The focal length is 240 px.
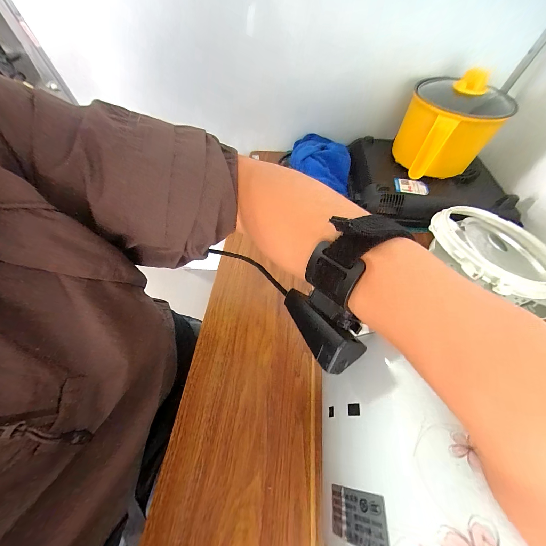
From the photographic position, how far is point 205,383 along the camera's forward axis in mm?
321

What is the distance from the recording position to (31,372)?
167mm

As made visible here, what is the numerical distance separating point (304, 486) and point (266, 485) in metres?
0.042

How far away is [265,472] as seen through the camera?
272mm

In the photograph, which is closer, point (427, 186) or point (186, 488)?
point (186, 488)

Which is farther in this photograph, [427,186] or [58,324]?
[427,186]

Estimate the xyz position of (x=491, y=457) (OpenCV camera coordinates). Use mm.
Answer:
(93, 78, 100)

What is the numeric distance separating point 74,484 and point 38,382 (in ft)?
0.315

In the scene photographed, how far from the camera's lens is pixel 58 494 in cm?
18.2

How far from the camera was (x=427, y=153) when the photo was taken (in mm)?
414

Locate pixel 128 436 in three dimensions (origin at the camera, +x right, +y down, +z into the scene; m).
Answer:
(-0.147, 0.166, 0.239)

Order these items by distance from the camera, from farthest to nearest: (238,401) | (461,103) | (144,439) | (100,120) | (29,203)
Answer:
(461,103) > (238,401) > (144,439) > (100,120) > (29,203)

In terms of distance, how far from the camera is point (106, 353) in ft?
0.684

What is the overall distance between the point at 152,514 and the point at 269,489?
0.413 ft

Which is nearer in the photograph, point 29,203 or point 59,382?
point 29,203

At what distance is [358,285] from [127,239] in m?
0.209

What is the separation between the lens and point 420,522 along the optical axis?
4.73 inches

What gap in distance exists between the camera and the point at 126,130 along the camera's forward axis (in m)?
0.176

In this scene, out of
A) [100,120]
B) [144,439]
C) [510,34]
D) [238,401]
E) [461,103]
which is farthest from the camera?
[510,34]

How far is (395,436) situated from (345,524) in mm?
64

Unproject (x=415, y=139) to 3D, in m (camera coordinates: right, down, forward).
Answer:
(0.282, -0.266, 0.469)

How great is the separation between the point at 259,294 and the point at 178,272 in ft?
3.331

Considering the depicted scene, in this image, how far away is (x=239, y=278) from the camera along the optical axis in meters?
0.412
